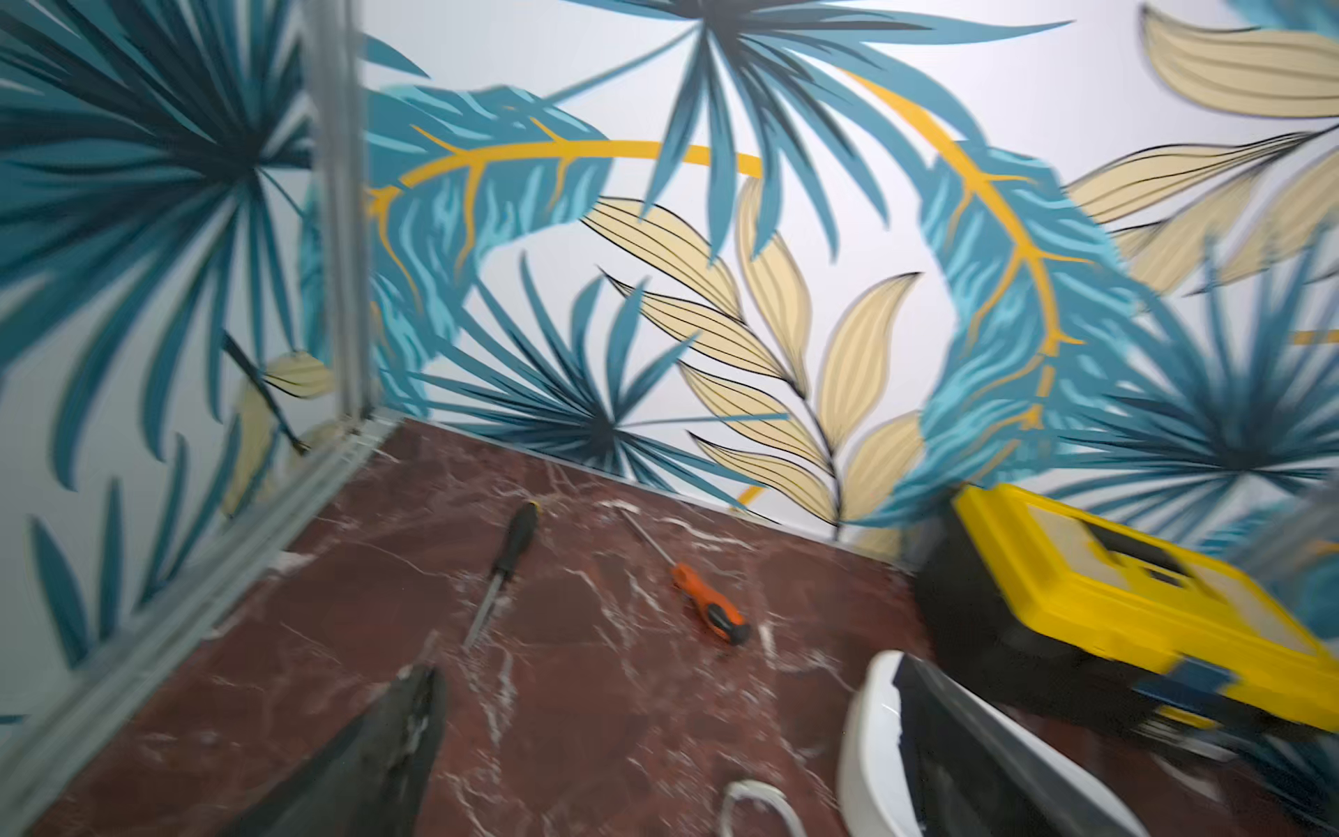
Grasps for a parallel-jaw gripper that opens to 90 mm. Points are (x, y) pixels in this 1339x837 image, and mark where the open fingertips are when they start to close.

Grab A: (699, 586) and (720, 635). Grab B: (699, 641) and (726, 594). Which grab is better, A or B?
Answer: B

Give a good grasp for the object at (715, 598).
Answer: [[679, 611], [717, 582]]

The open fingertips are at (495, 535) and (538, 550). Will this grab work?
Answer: Yes

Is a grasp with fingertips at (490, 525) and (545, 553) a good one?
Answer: Yes

